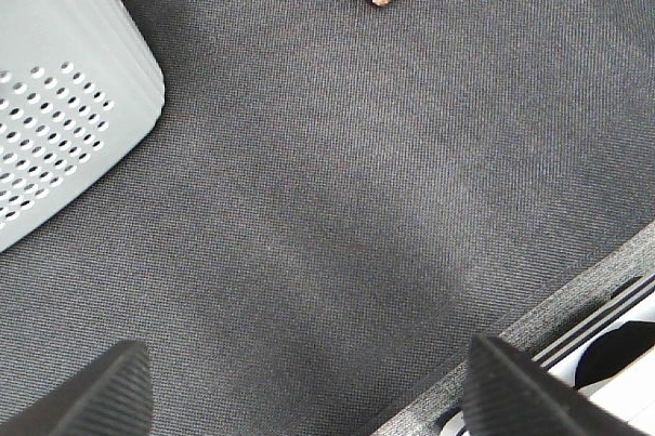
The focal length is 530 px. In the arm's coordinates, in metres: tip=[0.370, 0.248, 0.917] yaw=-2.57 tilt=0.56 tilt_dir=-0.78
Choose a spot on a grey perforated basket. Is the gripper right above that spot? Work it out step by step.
Grey perforated basket: pixel (62, 75)
Going straight down, the gripper lands at: (341, 350)
Error right in the picture ≈ -0.124 m
Error up in the picture ≈ 0.124 m
Picture right, in the arm's axes = (cos(yaw), sin(yaw)) = (cos(-2.57), sin(-2.57)) = (-0.841, -0.541)
Picture up, in the arm's axes = (-sin(yaw), cos(yaw)) = (0.541, -0.841)
Move = error right × picture right + error up × picture up = -0.124 × (-0.841, -0.541) + 0.124 × (0.541, -0.841) = (0.171, -0.037) m
Target = tip + move = (0.370, 0.248) + (0.171, -0.037) = (0.541, 0.211) m
Distance to move = √(0.171² + (-0.037)²) = 0.175 m
Lined up (within 0.02 m)? 0.175 ≥ 0.02, so no
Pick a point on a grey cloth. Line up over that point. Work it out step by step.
Grey cloth: pixel (363, 184)
Going straight down, the gripper lands at: (341, 350)
Error right in the picture ≈ 0.013 m
Error up in the picture ≈ 0.098 m
Picture right, in the arm's axes = (cos(yaw), sin(yaw)) = (cos(-2.57), sin(-2.57)) = (-0.841, -0.541)
Picture up, in the arm's axes = (-sin(yaw), cos(yaw)) = (0.541, -0.841)
Move = error right × picture right + error up × picture up = 0.013 × (-0.841, -0.541) + 0.098 × (0.541, -0.841) = (0.042, -0.089) m
Target = tip + move = (0.370, 0.248) + (0.042, -0.089) = (0.412, 0.159) m
Distance to move = √(0.042² + (-0.089)²) = 0.098 m
Lined up before the move (within 0.02 m)? 0.098 ≥ 0.02, so no
